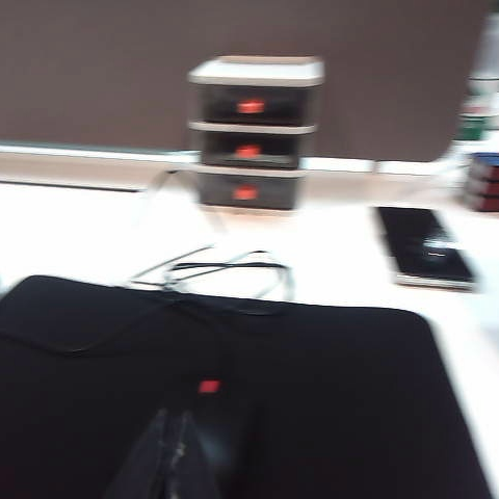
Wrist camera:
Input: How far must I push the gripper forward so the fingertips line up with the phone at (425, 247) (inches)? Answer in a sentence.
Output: The approach-axis offset between the TCP and the phone at (425, 247) is 13.5 in.
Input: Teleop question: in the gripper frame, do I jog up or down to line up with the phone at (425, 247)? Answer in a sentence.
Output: To aim directly at the phone at (425, 247), the end effector must shift, in its own frame, down.
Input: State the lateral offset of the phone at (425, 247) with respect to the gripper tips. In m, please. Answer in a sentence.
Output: With respect to the gripper tips, the lateral displacement of the phone at (425, 247) is 0.205 m right.
